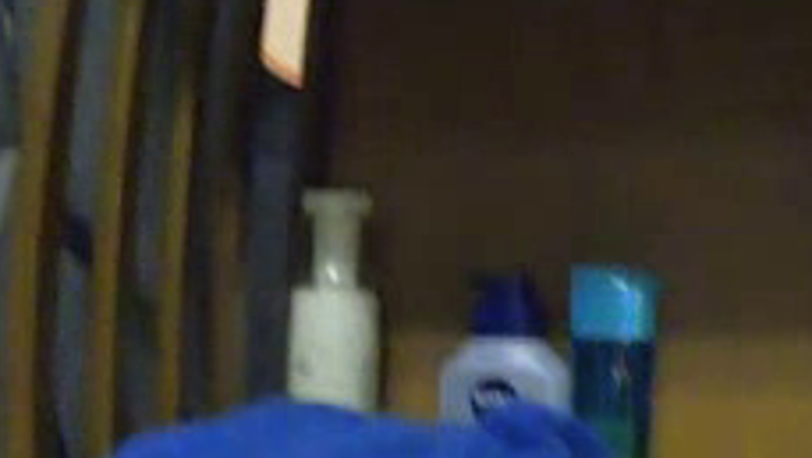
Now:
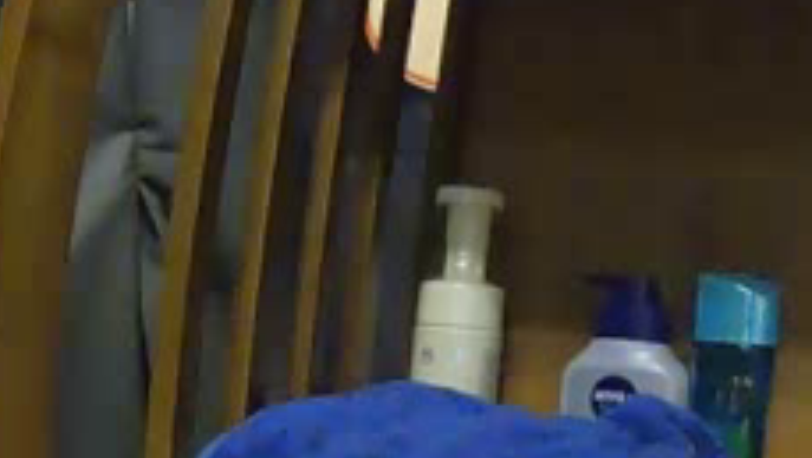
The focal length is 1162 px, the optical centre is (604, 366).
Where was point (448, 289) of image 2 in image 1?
[318, 298]
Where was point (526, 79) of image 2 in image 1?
[389, 75]
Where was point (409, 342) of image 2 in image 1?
[283, 355]
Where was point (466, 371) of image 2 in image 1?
[342, 381]
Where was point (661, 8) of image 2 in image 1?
out of view
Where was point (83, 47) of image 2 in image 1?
out of view
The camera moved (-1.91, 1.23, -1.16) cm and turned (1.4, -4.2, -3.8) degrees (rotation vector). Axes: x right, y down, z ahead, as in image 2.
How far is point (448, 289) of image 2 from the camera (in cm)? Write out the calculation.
Match in image 1: (318, 298)
Lens distortion: too large to triangulate
Estimated depth ≈ 58.5 cm
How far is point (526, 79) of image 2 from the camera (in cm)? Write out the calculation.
Match in image 1: (389, 75)
Lens distortion: too large to triangulate
Estimated depth ≈ 64.3 cm
